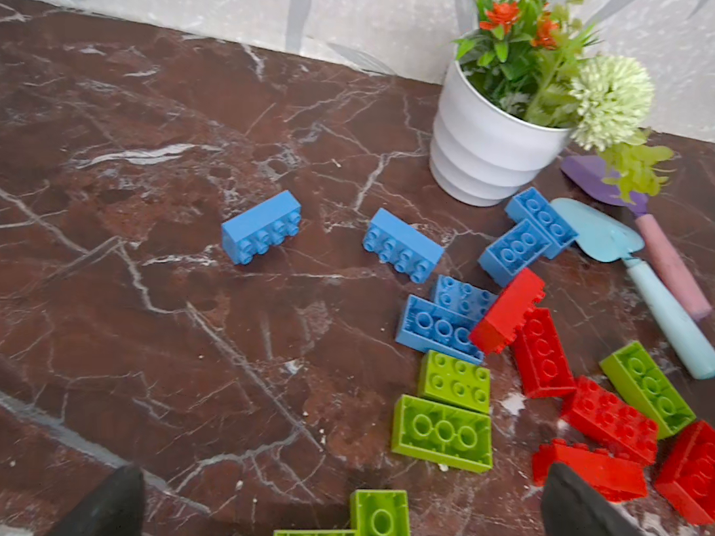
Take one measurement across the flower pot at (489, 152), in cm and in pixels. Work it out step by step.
Physical span ≈ 10.1 cm
Opposite edges: (436, 117), (534, 177)
Span in the image = √((534 - 436)² + (177 - 117)²) = 115 px
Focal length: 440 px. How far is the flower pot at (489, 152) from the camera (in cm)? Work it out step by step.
Depth = focal length × physical span / span in the image = 440 × 10.1 / 115 = 38.6 cm
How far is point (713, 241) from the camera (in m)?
0.494
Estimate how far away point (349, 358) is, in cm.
33.7
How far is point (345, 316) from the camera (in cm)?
35.5
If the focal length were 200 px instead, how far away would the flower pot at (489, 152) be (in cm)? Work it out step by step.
Depth = focal length × physical span / span in the image = 200 × 10.1 / 115 = 17.6 cm
